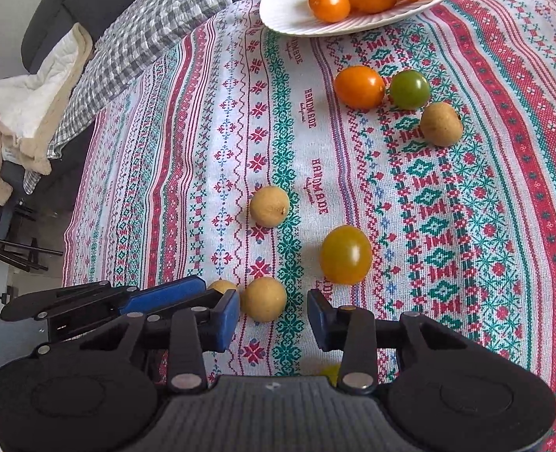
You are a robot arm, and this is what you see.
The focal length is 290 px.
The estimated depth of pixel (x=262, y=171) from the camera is 21.7 cm.
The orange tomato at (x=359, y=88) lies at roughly 16.9 cm from the camera.
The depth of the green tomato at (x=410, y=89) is 15.0 cm.
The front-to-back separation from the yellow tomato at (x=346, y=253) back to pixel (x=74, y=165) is 60.7 cm.
